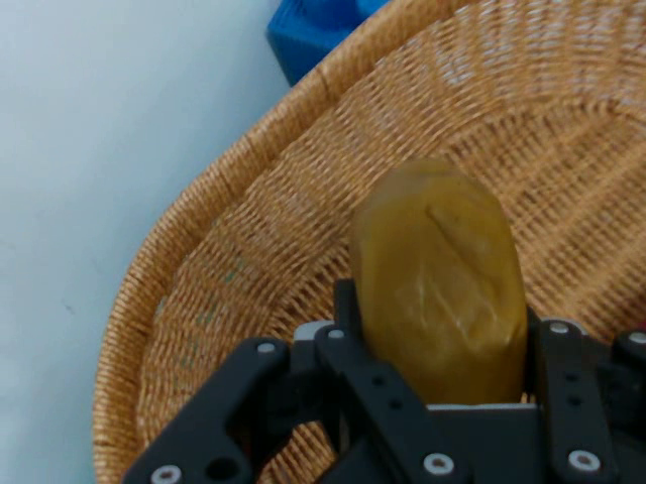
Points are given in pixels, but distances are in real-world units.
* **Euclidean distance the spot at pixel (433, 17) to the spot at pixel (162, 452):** 271 mm
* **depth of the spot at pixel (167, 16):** 367 mm
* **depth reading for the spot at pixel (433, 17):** 314 mm
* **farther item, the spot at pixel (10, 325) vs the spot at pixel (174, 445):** the spot at pixel (10, 325)
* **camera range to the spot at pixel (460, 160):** 332 mm
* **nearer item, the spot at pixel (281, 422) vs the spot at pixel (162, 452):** the spot at pixel (162, 452)
